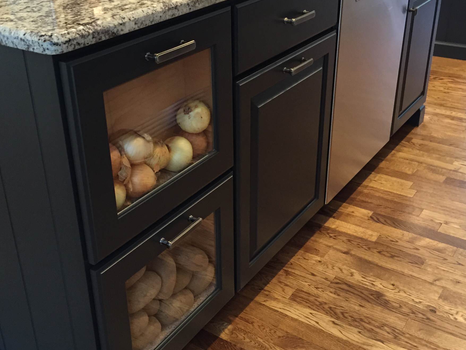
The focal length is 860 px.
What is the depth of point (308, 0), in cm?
203.8
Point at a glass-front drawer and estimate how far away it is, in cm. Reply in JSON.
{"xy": [148, 126], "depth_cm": 170.5}
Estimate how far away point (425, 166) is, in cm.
290.3
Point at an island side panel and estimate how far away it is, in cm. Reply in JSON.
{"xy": [30, 206], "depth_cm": 164.1}
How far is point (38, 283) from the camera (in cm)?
172.1
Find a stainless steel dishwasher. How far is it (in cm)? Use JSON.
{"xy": [369, 58], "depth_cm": 247.1}
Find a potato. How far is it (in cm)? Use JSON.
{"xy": [142, 291], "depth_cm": 177.7}
